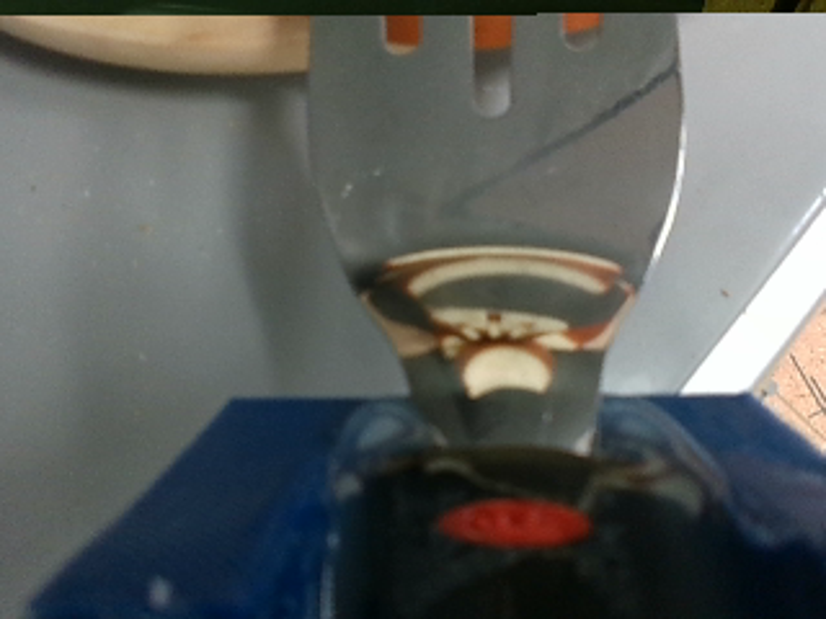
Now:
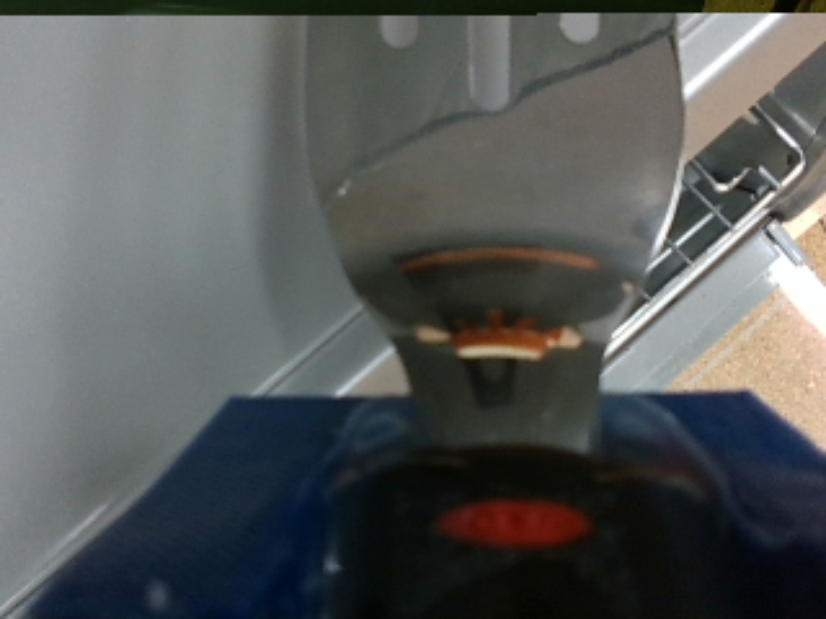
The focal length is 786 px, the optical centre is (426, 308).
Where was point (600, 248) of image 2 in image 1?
moved
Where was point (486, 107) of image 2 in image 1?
moved
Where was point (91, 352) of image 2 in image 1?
out of view
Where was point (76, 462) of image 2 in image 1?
out of view
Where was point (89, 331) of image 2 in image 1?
out of view
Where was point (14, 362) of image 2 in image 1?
out of view
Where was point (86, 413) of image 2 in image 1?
out of view
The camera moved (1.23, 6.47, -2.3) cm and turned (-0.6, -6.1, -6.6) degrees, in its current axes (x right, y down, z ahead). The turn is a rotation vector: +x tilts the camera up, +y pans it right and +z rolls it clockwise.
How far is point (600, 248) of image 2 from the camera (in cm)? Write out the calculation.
In image 1: it moved, so can't triangulate
Depth ≈ 9.8 cm
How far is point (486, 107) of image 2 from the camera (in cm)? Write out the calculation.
In image 1: it moved, so can't triangulate
Depth ≈ 9.6 cm
